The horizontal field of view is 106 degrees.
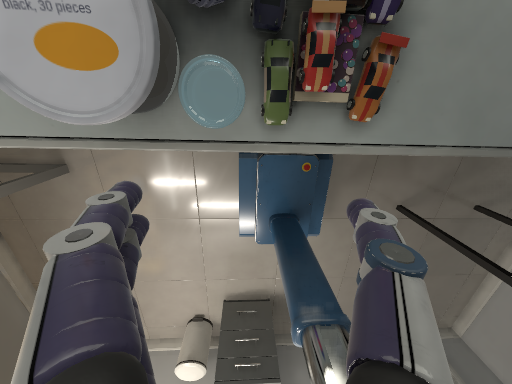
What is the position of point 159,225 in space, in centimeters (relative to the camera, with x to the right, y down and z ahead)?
(-70.1, 24.3, 139.4)

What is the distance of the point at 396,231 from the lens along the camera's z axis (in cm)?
9.3

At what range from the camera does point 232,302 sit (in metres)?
1.693

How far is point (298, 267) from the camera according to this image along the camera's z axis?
722 mm

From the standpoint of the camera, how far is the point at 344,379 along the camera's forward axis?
0.423 m

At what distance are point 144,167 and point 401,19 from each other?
134.1 centimetres

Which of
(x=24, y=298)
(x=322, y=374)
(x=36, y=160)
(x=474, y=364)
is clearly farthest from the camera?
(x=474, y=364)

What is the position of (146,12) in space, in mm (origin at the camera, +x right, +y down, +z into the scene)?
(-62, -102, 109)

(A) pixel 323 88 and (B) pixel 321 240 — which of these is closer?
(A) pixel 323 88

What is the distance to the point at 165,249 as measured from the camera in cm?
148.2

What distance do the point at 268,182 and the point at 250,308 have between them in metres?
1.230

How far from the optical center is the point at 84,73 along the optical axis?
0.120 metres

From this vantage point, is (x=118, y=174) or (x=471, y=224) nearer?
(x=118, y=174)

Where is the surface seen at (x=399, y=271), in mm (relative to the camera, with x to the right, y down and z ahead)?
(51, 28, 69)

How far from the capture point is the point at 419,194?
140.4 centimetres

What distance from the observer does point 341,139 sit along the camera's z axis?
8.42 inches

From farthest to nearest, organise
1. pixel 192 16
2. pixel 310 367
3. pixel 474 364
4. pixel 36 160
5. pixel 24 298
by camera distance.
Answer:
pixel 474 364
pixel 24 298
pixel 36 160
pixel 310 367
pixel 192 16

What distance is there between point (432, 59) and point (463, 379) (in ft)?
9.434

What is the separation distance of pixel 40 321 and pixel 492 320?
9.942 feet

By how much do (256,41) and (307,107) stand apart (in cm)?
7.6

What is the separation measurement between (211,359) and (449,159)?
2522 millimetres

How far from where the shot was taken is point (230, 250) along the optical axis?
4.985 ft

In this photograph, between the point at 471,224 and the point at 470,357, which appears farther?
the point at 470,357
